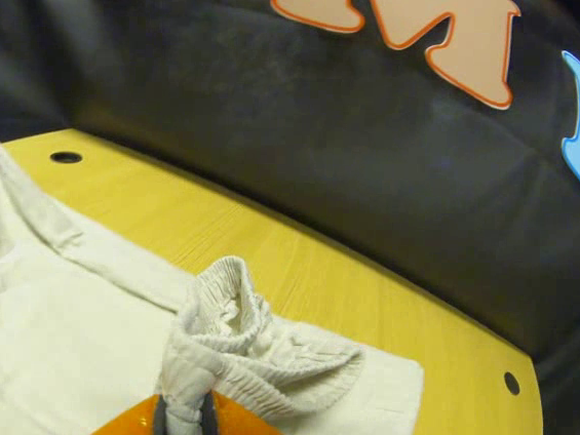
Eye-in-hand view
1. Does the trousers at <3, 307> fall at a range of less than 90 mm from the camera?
No
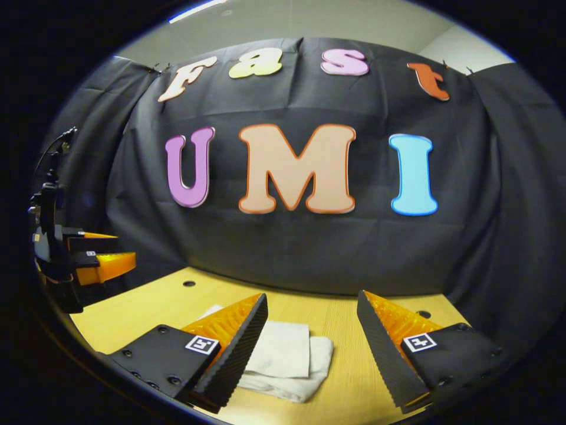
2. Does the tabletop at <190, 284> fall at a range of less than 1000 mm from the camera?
Yes
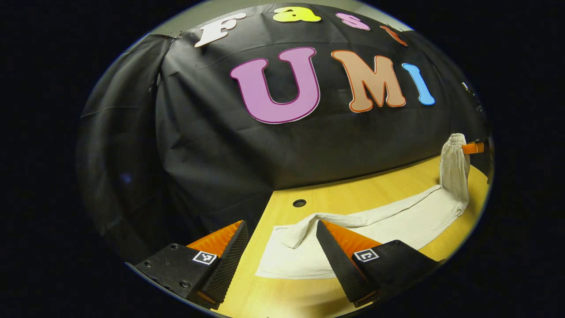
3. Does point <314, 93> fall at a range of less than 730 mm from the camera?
Yes
